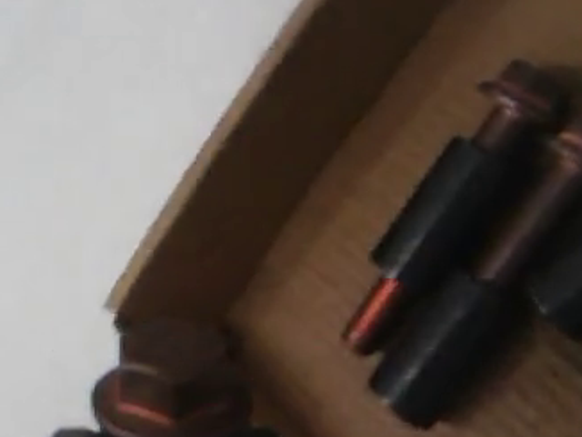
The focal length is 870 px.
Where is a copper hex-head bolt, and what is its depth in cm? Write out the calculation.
Pixel: (177, 391)
Edges: (99, 383), (245, 383)
Span in pixels = 245 − 99 = 146 px
True span ≈ 1.9 cm
Distance from the camera = focal length × true span / span in pixels = 870 × 1.9 / 146 = 11.3 cm
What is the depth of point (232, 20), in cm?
26.9
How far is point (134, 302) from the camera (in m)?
0.225
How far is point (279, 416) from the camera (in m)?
0.234
